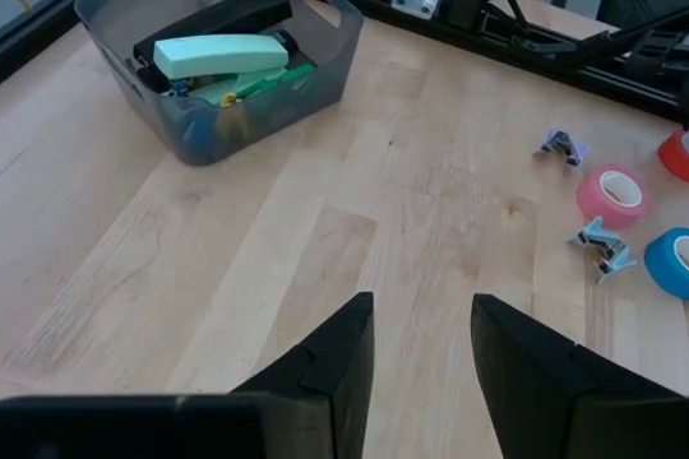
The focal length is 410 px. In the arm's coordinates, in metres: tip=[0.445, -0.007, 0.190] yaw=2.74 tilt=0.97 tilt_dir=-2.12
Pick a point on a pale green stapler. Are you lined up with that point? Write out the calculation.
Pale green stapler: pixel (220, 54)
Where the gripper would land if lowered vertically: (337, 430)
Offset right in the image ≈ -0.123 m
Offset up in the image ≈ 0.272 m
Image right, in the arm's axes = (cos(yaw), sin(yaw)) = (cos(2.74), sin(2.74)) = (-0.920, 0.391)
Image up, in the arm's axes = (-sin(yaw), cos(yaw)) = (-0.391, -0.920)
Move = offset right · image right + offset up · image up = -0.123 · (-0.920, 0.391) + 0.272 · (-0.391, -0.920) = (0.007, -0.298) m
Target = tip + move = (0.445, -0.007) + (0.007, -0.298) = (0.452, -0.305) m
Length of the move = √(0.007² + (-0.298)²) = 0.298 m
Lined up (within 0.02 m)? 0.298 ≥ 0.02, so no
